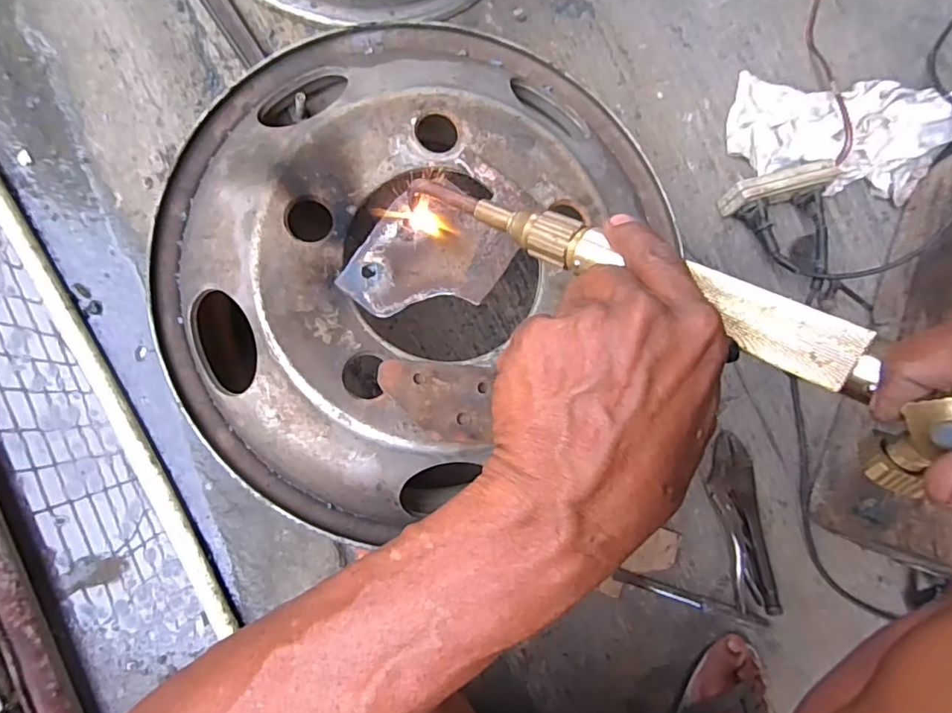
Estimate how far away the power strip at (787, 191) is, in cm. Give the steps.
Edges: (718, 203), (840, 170)
Physical span across the line of sight ≈ 15.4 cm
Span in the image = sqrt((840 - 718)^2 + (203 - 170)^2) = 126 px
Focal length ≈ 550 px
Distance = focal length * physical span / span in the image = 550 * 15.4 / 126 = 67.2 cm
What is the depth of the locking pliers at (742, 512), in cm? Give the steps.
Edges: (720, 431), (758, 617)
Physical span across the line of sight ≈ 22.6 cm
Span in the image = sqrt((758 - 720)^2 + (617 - 431)^2) = 190 px
Distance = focal length * physical span / span in the image = 550 * 22.6 / 190 = 65.4 cm
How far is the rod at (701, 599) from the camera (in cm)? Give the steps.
Edges: (613, 574), (768, 625)
Physical span across the line of sight ≈ 18.8 cm
Span in the image = sqrt((768 - 613)^2 + (625 - 574)^2) = 163 px
Distance = focal length * physical span / span in the image = 550 * 18.8 / 163 = 63.4 cm
